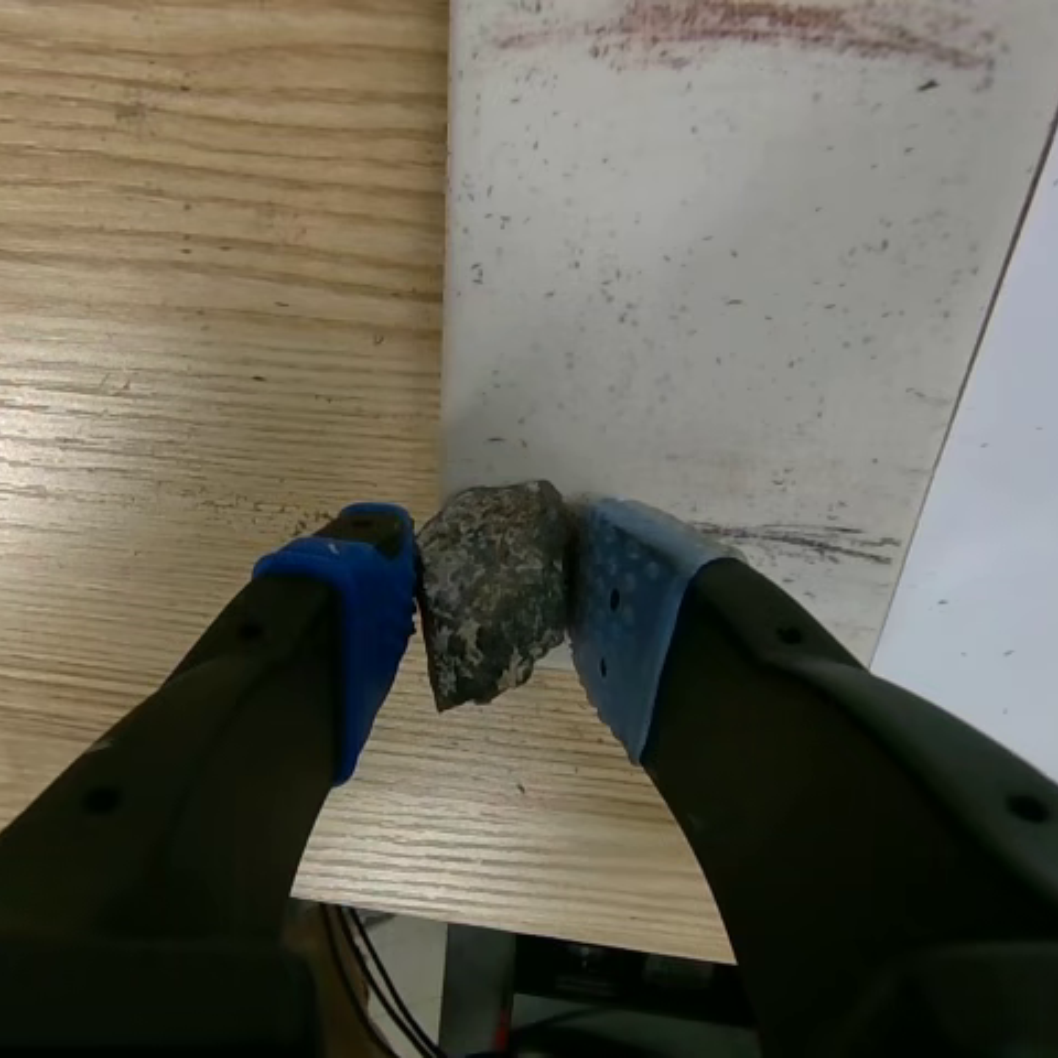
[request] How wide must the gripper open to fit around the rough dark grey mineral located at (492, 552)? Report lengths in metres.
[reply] 0.022
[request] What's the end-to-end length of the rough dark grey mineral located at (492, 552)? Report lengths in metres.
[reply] 0.031
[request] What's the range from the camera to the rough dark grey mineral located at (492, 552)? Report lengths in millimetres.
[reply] 124
